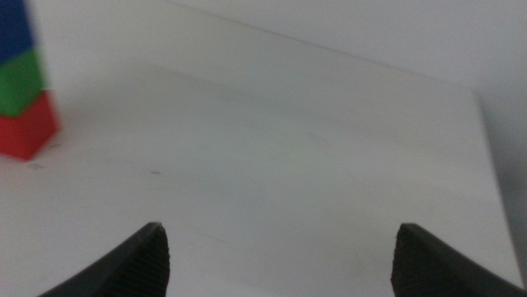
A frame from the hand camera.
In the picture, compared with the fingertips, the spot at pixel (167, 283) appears lower.
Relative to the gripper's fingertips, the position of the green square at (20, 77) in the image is higher.
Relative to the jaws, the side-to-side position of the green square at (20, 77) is 21.6 centimeters left.
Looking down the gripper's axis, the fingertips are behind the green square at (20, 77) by 22.2 centimeters.
